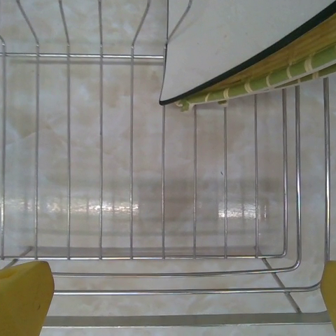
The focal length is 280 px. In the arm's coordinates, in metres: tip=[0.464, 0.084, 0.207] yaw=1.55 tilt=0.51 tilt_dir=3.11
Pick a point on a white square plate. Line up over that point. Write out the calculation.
White square plate: at (241, 43)
Where the gripper would land: (184, 216)
Gap right in the picture ≈ 0.035 m
Gap up in the picture ≈ 0.118 m
Picture right, in the arm's axes = (cos(yaw), sin(yaw)) = (cos(1.55), sin(1.55)) = (0.021, 1.000)
Picture up, in the arm's axes = (-sin(yaw), cos(yaw)) = (-1.000, 0.021)
Move = gap right * picture right + gap up * picture up = 0.035 * (0.021, 1.000) + 0.118 * (-1.000, 0.021) = (-0.117, 0.037) m
New position = tip + move = (0.464, 0.084) + (-0.117, 0.037) = (0.347, 0.121) m
Length of the move = sqrt((-0.117)^2 + 0.037^2) = 0.123 m
Lined up already (within 0.02 m)? 0.123 >= 0.02, so no
